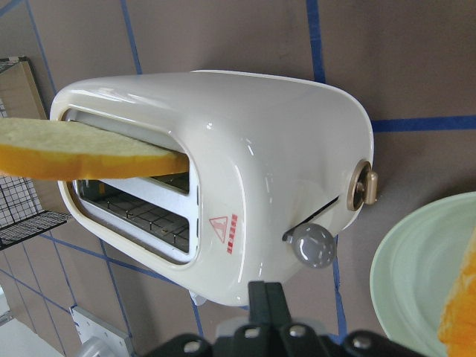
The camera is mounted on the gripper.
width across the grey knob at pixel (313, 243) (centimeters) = 2.2
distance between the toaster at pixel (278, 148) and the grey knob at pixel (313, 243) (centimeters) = 5.3
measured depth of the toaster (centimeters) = 18.7
